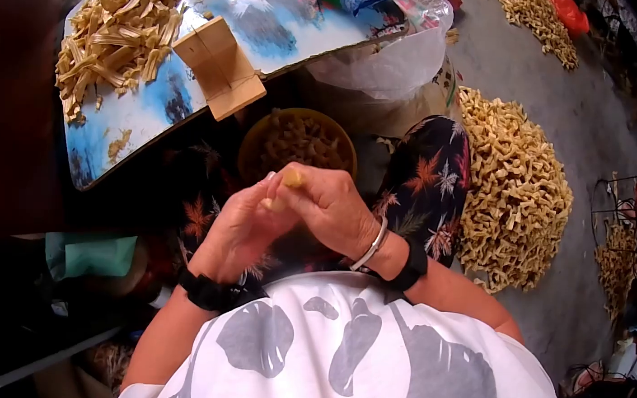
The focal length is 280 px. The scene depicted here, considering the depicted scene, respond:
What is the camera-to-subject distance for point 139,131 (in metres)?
0.335

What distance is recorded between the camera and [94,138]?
0.338 m

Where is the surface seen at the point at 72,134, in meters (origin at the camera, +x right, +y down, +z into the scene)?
(-0.419, -0.139, 0.338)

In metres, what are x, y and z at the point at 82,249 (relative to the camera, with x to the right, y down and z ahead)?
(-0.546, 0.095, 0.470)

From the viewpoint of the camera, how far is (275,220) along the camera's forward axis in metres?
0.359

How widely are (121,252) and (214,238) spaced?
50.9 centimetres

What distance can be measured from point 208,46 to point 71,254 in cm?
56.0

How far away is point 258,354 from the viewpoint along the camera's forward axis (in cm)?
19.2

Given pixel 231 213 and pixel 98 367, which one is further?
pixel 98 367

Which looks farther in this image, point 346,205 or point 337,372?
point 346,205

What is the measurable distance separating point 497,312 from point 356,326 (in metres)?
0.194

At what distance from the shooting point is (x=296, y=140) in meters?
0.578

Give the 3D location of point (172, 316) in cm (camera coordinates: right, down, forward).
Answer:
(-16.3, 12.9, 26.1)

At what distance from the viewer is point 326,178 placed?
27.4cm

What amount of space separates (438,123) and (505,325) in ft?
1.108

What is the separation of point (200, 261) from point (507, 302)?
3.101 feet

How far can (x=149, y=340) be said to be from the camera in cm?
24.9

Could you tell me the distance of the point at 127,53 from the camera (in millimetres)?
326

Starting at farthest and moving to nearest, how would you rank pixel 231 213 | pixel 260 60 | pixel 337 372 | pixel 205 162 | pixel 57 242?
pixel 57 242, pixel 205 162, pixel 260 60, pixel 231 213, pixel 337 372

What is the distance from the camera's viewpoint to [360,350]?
19.5 centimetres

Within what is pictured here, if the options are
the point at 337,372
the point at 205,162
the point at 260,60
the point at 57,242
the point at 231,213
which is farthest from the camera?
the point at 57,242

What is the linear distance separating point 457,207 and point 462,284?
174mm

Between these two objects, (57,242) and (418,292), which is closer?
(418,292)
